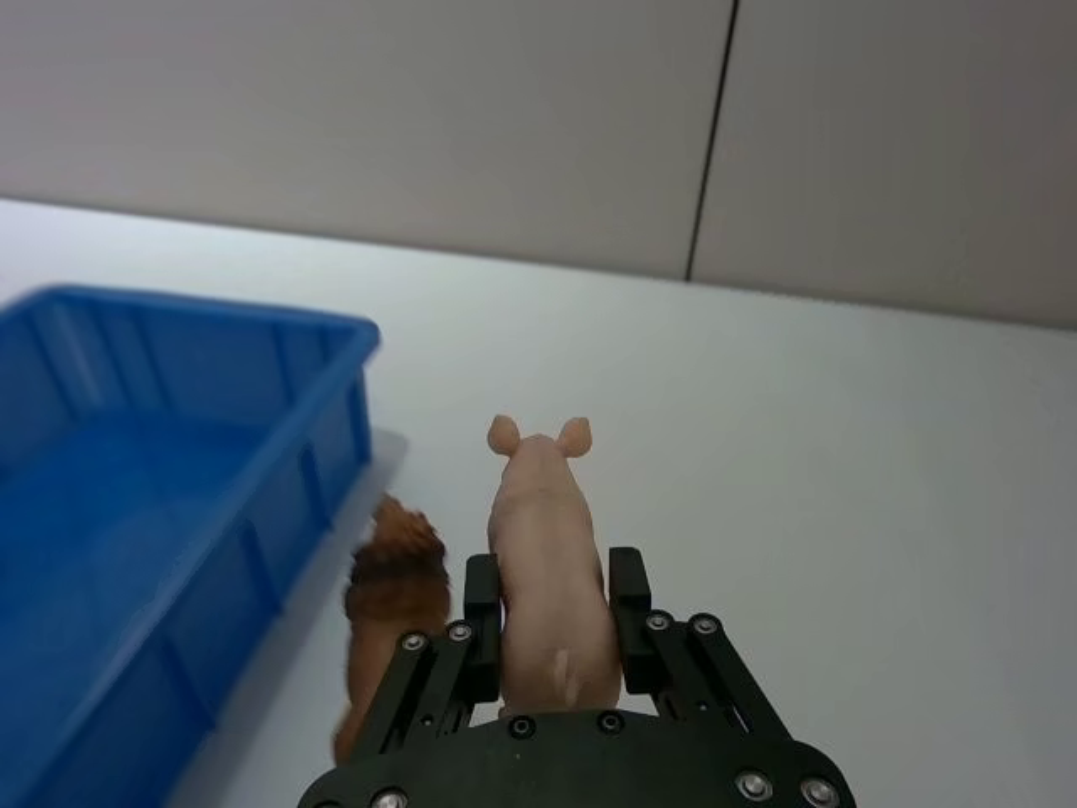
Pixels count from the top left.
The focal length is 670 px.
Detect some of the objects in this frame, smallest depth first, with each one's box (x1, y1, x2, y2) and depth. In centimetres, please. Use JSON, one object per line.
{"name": "brown toy lion", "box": [333, 495, 451, 764], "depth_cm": 19.8}
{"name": "blue plastic bin", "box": [0, 288, 379, 808], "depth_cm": 32.3}

